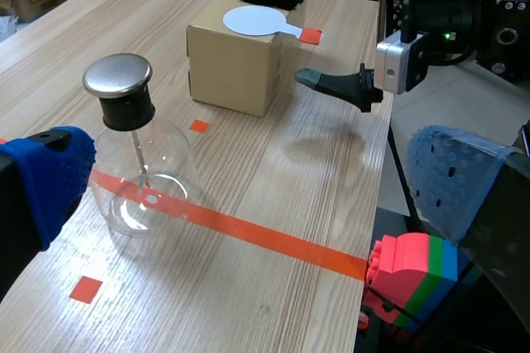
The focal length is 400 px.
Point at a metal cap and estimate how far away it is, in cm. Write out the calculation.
Location: (117, 74)
Edge pixels: (83, 84), (150, 67)
Apparent size = √((150 - 83)² + (84 - 67)²) = 69 px
Real size ≈ 4.8 cm
Depth = focal length × real size / apparent size = 400 × 4.8 / 69 = 27.8 cm
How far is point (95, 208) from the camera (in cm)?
38.2
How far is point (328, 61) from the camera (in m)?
0.57
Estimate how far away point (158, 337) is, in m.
0.29
